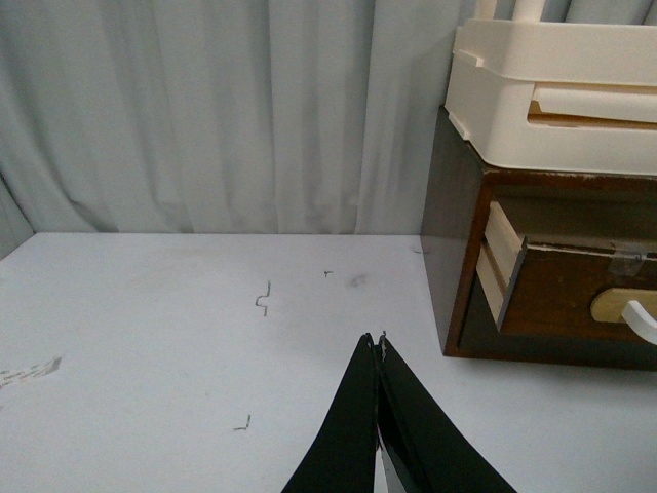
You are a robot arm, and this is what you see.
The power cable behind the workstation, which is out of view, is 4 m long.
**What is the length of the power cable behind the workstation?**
It is 4 m long.

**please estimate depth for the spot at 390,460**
7.9 centimetres

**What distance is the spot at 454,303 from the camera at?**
40.4 centimetres

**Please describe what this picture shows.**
The picture shows a white surface with a few dark marks, a dark wooden cabinet with an open drawer and a cream plastic container on top, a pale grey curtain behind, and black gripper fingers in the foreground.

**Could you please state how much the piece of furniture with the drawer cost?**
Its price cannot be determined from the photo.

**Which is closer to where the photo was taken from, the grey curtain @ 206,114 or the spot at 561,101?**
the spot at 561,101

